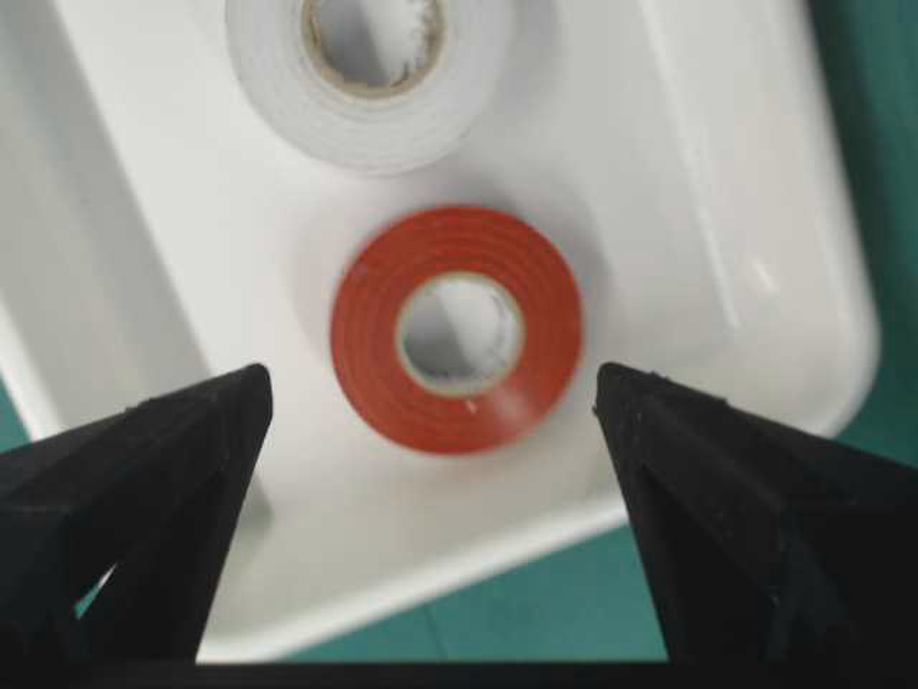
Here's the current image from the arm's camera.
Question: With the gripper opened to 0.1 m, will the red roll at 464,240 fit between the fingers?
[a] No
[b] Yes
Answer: [b]

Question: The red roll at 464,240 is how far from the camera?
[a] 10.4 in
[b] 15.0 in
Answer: [a]

